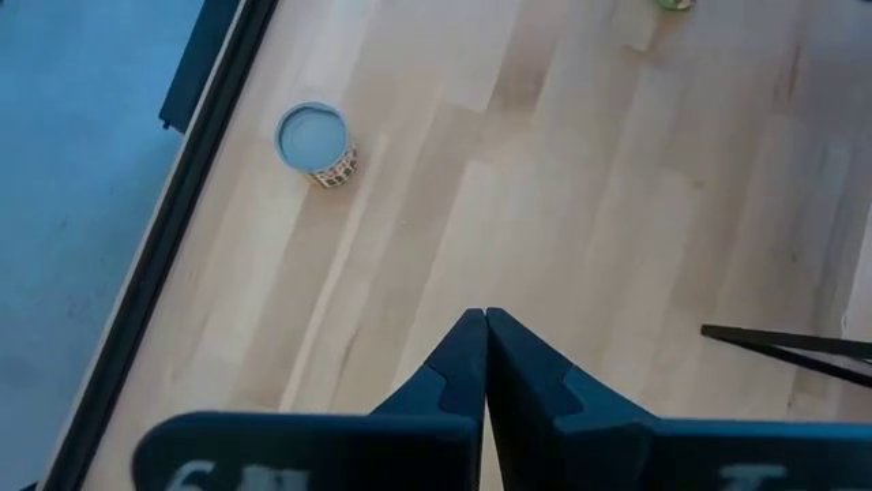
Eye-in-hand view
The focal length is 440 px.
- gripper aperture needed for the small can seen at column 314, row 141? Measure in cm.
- 7.9cm
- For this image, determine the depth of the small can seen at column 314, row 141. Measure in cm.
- 39.1cm
